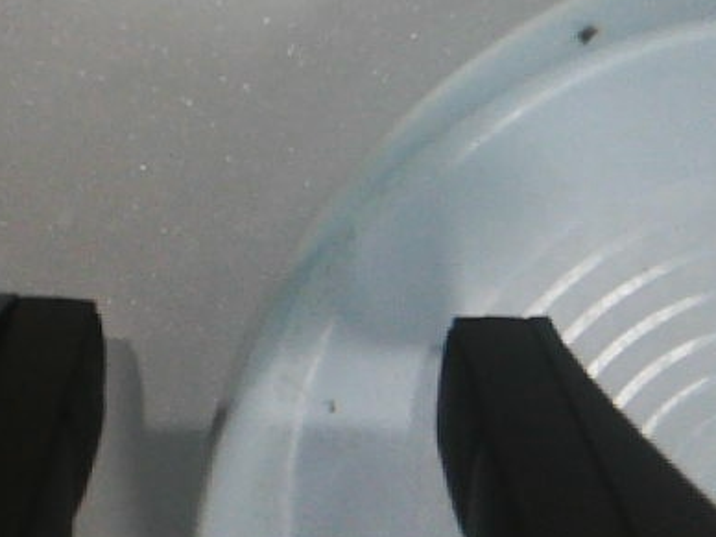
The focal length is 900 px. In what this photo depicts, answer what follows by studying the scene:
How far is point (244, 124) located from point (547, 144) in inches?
1.84

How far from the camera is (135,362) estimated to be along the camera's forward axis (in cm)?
14.3

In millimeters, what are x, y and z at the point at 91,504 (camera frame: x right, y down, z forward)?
(-42, 37, 147)

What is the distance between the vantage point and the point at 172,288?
141 mm

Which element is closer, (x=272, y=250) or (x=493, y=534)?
(x=493, y=534)

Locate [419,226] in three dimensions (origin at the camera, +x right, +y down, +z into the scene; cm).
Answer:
(0.9, -0.7, 14.0)

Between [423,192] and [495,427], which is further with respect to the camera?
[423,192]

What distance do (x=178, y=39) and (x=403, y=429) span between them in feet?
0.23

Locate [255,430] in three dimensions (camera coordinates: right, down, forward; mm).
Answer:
(-16, 25, 145)

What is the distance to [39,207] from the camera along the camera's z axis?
13.5 cm

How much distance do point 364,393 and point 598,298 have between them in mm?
40

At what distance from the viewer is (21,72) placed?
0.13 m

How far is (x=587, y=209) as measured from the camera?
0.475ft

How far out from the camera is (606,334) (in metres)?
0.15

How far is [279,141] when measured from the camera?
5.43 inches

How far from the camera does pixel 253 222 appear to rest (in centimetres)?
14.0

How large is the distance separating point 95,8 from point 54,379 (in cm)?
6.0

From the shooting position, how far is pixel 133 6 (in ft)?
0.42

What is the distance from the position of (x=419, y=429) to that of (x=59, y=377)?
6.8cm

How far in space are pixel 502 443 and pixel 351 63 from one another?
0.220 feet

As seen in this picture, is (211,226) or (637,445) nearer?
(637,445)
